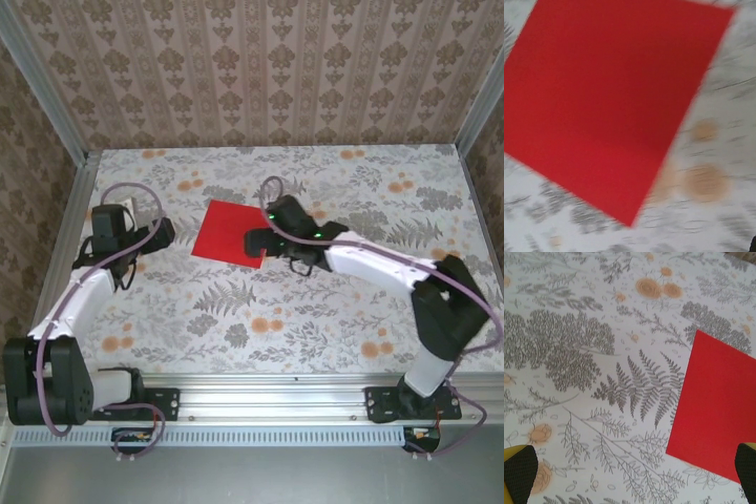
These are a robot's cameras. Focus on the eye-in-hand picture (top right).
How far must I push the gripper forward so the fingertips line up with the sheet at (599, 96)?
16.5 cm

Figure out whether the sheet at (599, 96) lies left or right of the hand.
left

